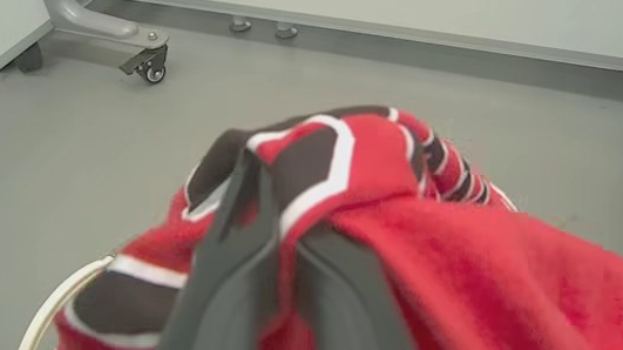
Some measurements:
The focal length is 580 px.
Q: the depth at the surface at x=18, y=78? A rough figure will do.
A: Around 37 in
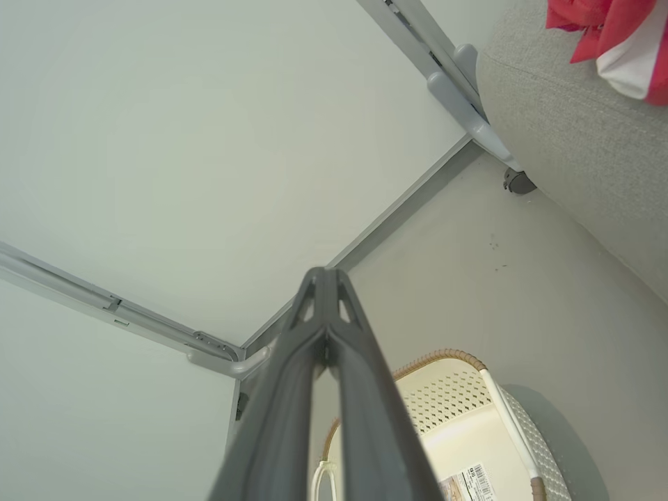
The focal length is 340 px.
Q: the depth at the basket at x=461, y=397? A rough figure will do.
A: Around 20 in
